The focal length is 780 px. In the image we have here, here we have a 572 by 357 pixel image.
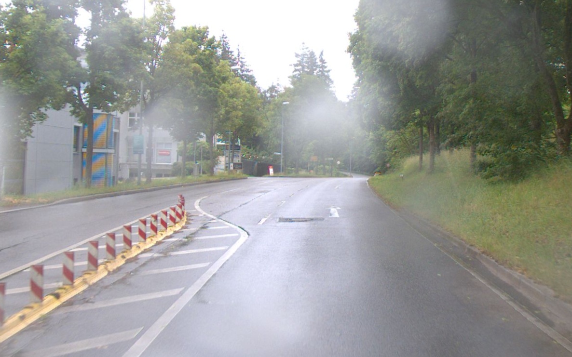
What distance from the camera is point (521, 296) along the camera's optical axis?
8.43 m

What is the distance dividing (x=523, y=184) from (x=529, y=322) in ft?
46.4

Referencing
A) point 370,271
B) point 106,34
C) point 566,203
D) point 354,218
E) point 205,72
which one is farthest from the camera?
point 205,72

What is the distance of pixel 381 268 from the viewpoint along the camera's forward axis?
1051 cm

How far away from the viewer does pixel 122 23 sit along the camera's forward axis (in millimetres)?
32775

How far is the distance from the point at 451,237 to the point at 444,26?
13066 mm

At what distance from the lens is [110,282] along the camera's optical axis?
1115cm

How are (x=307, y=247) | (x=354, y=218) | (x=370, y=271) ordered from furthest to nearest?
(x=354, y=218) > (x=307, y=247) > (x=370, y=271)

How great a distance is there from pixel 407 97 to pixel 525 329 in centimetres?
3350

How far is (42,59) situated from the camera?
22.5 meters

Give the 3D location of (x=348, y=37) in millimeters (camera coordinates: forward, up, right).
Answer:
(62015, 10791, 5042)

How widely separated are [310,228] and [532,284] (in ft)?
29.3

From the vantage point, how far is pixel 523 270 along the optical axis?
30.2 ft

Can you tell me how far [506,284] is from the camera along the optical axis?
30.1 ft

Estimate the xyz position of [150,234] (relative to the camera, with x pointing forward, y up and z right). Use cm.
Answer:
(1241, -82, -210)

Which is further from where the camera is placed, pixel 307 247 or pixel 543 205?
pixel 543 205

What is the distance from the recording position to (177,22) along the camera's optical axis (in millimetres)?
39333

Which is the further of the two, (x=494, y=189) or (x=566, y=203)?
(x=494, y=189)

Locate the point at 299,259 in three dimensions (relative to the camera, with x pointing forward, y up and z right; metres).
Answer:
(11.64, -1.15, 0.21)

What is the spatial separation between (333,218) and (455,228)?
6.41m

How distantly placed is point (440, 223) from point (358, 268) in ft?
17.5

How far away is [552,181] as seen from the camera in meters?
17.7

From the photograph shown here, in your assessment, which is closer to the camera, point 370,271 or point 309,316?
point 309,316
